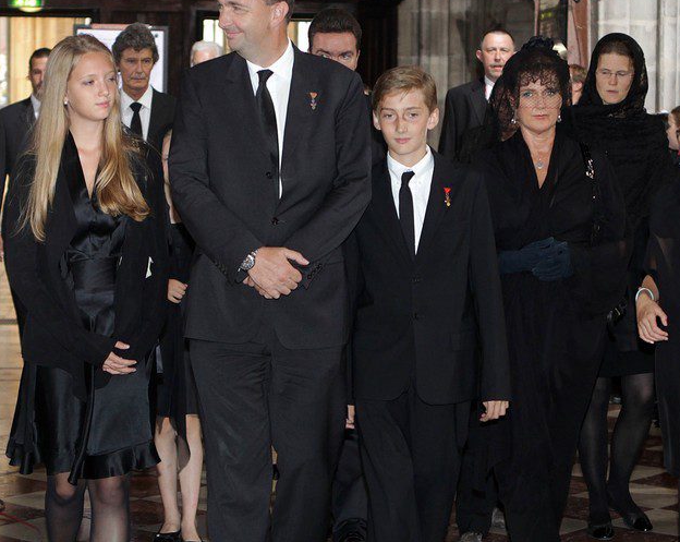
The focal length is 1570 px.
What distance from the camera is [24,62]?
35.1 meters

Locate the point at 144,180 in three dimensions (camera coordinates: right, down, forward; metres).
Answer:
(-0.59, -0.27, 4.77)

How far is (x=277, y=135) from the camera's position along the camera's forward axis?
15.0 feet

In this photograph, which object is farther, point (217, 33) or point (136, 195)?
point (217, 33)

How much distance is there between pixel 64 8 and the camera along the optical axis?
2007cm

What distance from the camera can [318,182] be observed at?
4.57 meters

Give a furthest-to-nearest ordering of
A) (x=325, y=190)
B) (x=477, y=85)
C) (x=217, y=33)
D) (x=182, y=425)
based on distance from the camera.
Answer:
(x=217, y=33), (x=477, y=85), (x=182, y=425), (x=325, y=190)

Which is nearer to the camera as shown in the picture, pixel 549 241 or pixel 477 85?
pixel 549 241

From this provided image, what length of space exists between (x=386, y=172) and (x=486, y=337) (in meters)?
0.59

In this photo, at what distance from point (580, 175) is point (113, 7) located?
1541cm

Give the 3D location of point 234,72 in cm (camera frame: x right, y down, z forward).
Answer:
(-30, -57, 456)

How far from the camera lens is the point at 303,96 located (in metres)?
4.58

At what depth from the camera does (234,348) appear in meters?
4.46

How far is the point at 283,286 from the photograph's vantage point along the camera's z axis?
436 centimetres

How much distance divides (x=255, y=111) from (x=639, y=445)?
2.61 m

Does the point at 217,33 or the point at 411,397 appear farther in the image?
the point at 217,33

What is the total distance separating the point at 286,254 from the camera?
4.38m

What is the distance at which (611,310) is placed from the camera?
577 centimetres

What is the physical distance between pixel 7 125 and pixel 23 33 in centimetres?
2804

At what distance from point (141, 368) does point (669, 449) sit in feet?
5.47

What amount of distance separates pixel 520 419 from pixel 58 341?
5.11 feet

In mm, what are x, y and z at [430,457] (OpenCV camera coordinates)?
(275, 564, 4739)

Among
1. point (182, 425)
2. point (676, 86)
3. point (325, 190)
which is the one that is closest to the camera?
point (325, 190)
